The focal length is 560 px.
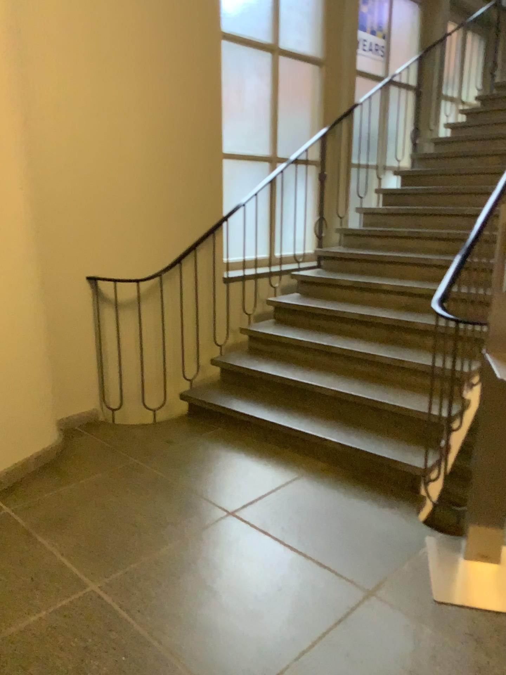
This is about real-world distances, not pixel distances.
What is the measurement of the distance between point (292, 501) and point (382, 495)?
436 millimetres

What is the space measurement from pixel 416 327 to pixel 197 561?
214cm

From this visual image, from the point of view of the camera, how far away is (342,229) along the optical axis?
4.77 metres

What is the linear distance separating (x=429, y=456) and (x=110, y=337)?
6.57ft

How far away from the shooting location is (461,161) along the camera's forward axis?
15.8 ft

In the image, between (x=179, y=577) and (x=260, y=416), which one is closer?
(x=179, y=577)

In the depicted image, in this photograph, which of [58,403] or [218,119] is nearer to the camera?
[58,403]

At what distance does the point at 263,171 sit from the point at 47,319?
2.26 m

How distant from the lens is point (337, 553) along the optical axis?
220 centimetres

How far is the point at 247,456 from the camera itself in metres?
3.05

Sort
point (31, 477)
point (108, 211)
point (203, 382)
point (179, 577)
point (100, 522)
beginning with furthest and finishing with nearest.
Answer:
point (203, 382) → point (108, 211) → point (31, 477) → point (100, 522) → point (179, 577)

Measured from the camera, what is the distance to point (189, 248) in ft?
12.1

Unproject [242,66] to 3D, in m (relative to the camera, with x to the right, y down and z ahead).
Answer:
(-0.07, -1.99, 4.18)

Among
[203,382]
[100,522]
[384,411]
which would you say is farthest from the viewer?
[203,382]

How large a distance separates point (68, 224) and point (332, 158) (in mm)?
2465

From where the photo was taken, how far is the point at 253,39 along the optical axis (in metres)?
4.26

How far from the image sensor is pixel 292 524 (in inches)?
94.2

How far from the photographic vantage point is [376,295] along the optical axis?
13.1 feet

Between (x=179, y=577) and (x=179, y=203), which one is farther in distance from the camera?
(x=179, y=203)

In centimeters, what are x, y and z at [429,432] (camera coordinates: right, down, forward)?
(92, 53, 289)

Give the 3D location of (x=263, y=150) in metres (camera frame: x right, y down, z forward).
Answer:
(0.09, -1.46, 4.51)

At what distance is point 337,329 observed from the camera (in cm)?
383

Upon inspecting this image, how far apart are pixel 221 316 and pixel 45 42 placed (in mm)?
2006
